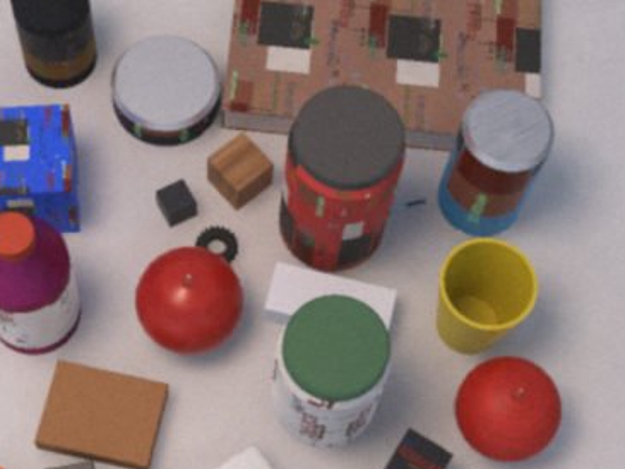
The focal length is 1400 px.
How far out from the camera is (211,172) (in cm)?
107.1

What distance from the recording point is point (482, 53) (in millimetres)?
1121

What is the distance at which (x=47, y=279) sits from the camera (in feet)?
3.057

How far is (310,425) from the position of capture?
3.150 feet

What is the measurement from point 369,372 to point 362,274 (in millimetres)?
170

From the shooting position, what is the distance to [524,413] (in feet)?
3.154

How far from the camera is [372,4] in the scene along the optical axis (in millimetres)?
1133

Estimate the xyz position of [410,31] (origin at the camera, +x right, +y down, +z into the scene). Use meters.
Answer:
(0.078, -0.162, 1.125)

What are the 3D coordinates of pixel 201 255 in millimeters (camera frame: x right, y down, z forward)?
(-79, 15, 994)

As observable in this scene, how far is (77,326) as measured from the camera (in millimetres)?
1035

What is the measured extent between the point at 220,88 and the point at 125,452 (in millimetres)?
297

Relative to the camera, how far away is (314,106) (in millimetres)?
950

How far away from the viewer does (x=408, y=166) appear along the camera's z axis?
43.66 inches

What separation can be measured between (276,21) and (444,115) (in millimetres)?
154

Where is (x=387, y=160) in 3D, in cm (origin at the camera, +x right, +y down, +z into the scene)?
(5.0, -5.0, 93.7)
